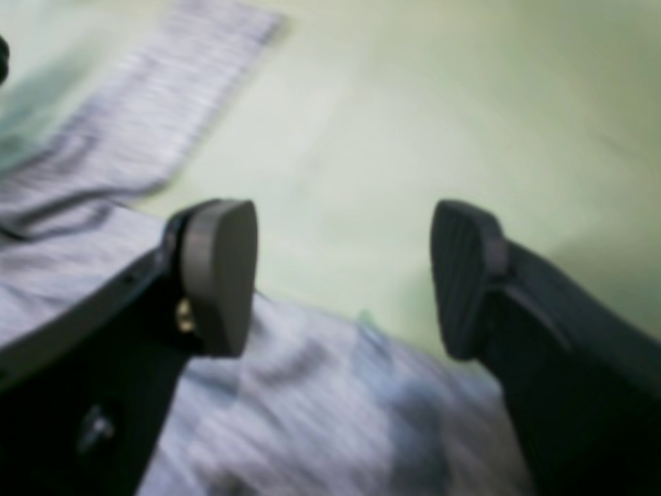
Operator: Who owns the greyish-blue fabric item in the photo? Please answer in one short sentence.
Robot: The photo does not show who owns the fabric item, so I cannot tell.
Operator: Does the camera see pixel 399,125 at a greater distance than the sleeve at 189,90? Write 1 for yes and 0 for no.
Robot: 0
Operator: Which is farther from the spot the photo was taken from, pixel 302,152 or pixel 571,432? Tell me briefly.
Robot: Pixel 302,152, by depth.
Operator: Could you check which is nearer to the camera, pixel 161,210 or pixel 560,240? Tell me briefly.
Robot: Pixel 560,240, I think.
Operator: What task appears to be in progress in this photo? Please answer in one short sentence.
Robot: The gripper appears to be handling a piece of cloth, possibly to fold or straighten it.
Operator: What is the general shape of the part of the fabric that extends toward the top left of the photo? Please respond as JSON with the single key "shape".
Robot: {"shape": "elongated strip"}
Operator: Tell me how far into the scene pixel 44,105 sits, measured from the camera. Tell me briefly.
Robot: Looks like 315mm.
